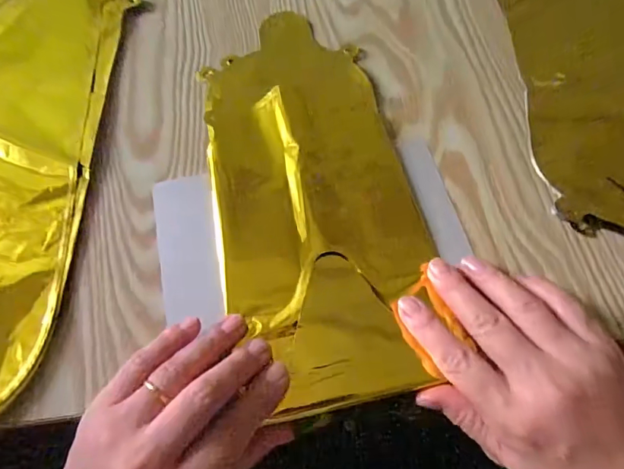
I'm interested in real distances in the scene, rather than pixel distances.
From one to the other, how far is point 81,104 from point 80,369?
0.192 m

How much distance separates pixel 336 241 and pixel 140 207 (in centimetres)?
13.2

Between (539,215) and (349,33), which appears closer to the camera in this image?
(539,215)

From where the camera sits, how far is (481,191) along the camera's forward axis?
1.027ft

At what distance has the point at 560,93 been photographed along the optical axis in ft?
1.431

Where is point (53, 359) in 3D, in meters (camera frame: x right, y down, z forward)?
(-0.144, 0.069, 0.250)

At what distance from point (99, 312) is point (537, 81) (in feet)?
1.426

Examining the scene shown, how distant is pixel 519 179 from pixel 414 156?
0.074 metres

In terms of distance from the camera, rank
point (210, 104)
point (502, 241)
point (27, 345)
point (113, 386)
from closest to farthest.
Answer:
point (113, 386) < point (27, 345) < point (502, 241) < point (210, 104)

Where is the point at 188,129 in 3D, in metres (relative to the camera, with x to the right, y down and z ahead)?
(-0.091, -0.077, 0.333)

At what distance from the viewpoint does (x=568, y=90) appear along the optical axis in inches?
17.02

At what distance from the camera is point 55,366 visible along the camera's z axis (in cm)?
24.9

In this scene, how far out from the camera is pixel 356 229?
0.964 ft

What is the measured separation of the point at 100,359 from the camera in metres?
0.254

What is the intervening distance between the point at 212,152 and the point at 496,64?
237 millimetres

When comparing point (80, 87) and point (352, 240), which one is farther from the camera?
point (80, 87)

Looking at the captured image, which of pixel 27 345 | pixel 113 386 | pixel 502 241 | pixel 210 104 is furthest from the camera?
pixel 210 104

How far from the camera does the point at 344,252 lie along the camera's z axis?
0.937ft

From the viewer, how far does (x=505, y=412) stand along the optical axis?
0.223m

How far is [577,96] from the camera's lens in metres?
0.430

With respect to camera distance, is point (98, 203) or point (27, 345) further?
point (98, 203)

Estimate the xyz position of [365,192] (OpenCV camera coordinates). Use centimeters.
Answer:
(3.6, -2.8, 30.6)

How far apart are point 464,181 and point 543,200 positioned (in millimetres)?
53
